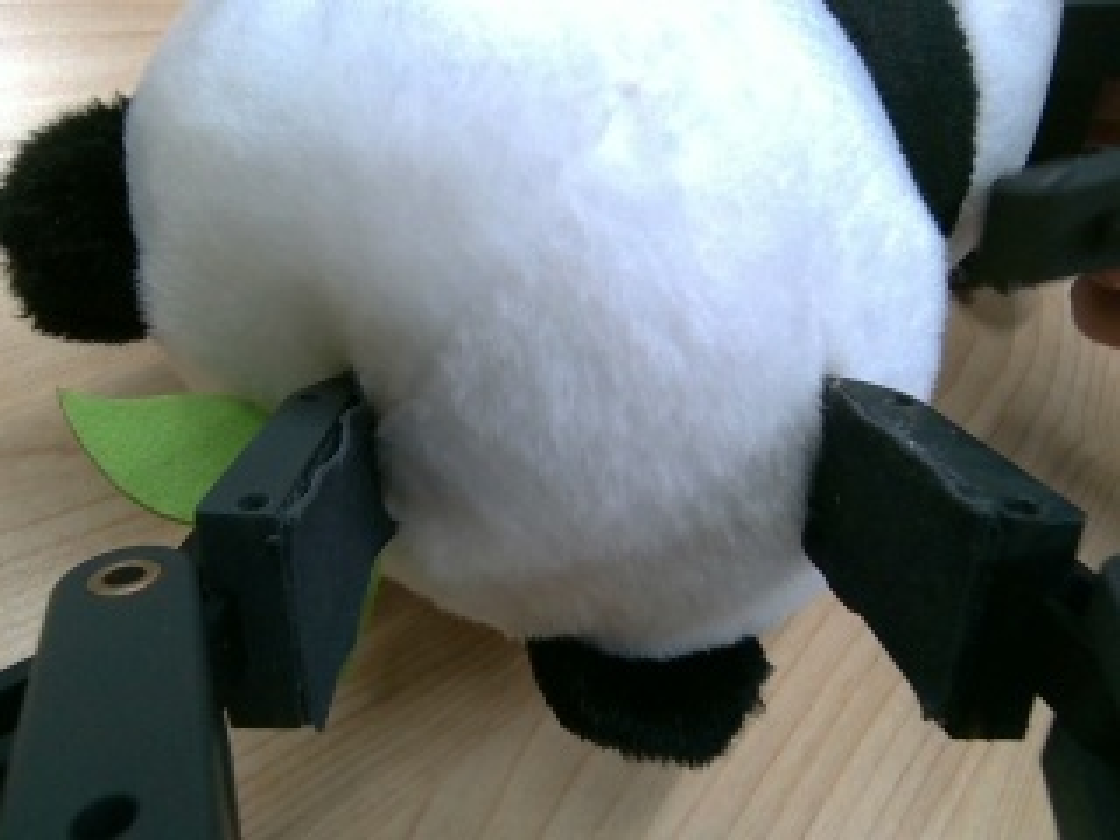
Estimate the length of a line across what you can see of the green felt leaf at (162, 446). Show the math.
Real span ≈ 2.1 cm
Opposite edges: (161, 515), (164, 396)
Apparent span = √((164 − 161)² + (515 − 396)²) = 119 px
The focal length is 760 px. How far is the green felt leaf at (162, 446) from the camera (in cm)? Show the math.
Distance from the camera = focal length × real span ÷ apparent span = 760 × 2.1 ÷ 119 = 13.4 cm
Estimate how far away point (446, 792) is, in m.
0.131
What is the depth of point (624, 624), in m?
0.113
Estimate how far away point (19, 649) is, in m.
0.119
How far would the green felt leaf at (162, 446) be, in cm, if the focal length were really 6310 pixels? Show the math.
Distance from the camera = focal length × real span ÷ apparent span = 6310 × 2.1 ÷ 119 = 111.4 cm
